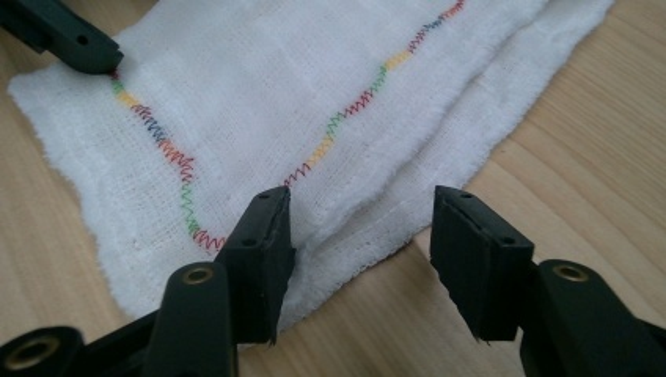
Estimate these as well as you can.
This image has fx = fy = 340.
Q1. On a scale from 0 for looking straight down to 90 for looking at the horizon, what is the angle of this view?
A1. 24°

